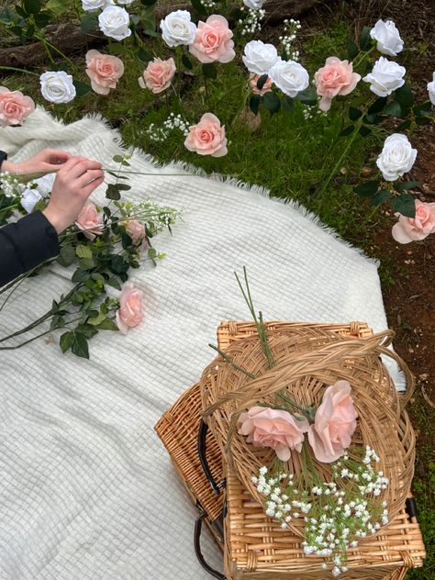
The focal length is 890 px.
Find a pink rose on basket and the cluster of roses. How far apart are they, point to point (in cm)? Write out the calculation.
Pink rose on basket: at (333, 423), depth ~ 132.4 cm
Cluster of roses: at (297, 425), depth ~ 134.5 cm
Gap in the image plane ~ 5.2 cm
Depth gap = 134.5 - 132.4 = 2.1 cm
Total distance = sqrt(gap in the image plane**2 + depth gap**2) = sqrt(5.2**2 + 2.1**2) = 5.6 cm
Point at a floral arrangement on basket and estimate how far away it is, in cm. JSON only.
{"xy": [311, 431], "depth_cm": 134.5}
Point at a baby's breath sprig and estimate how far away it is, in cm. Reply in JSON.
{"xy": [329, 503], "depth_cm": 132.3}
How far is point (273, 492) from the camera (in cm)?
132.9
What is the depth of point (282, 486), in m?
1.355
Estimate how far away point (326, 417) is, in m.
1.324
